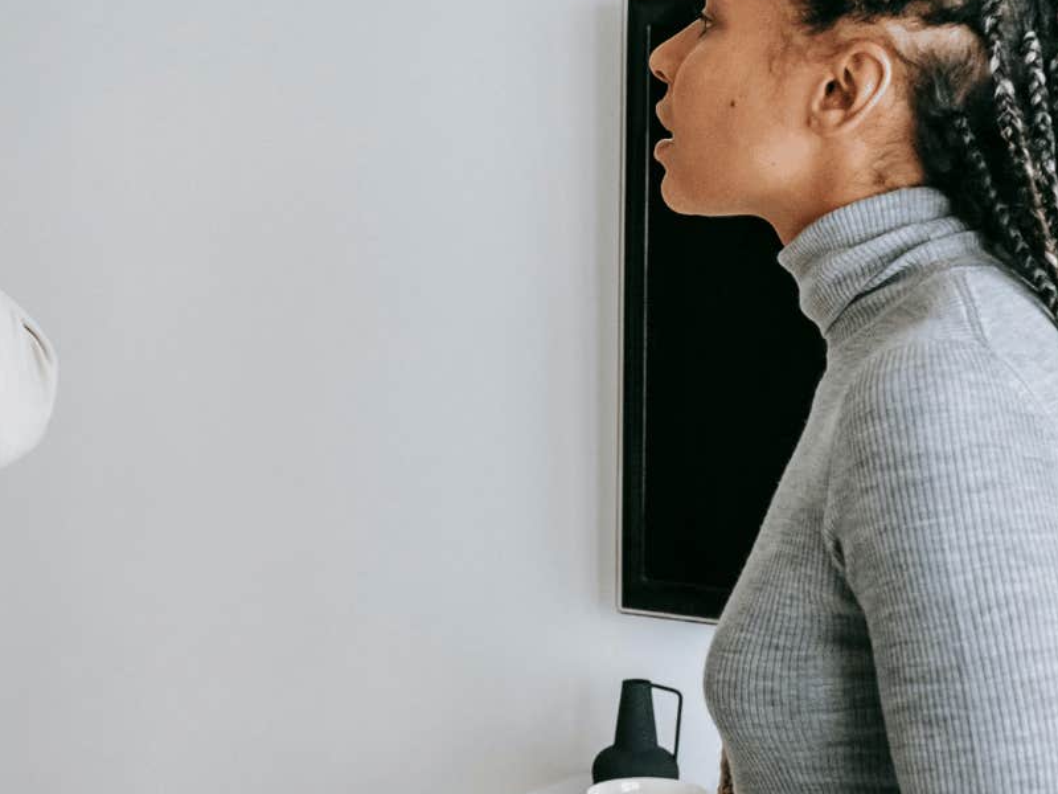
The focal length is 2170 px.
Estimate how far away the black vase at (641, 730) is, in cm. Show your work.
Edge pixels: (637, 678), (637, 778)
Real size: about 10.0 cm
Size in the image = 778 - 678 = 100 px
Distance from the camera = focal length * real size / size in the image = 2170 * 10.0 / 100 = 217.0 cm
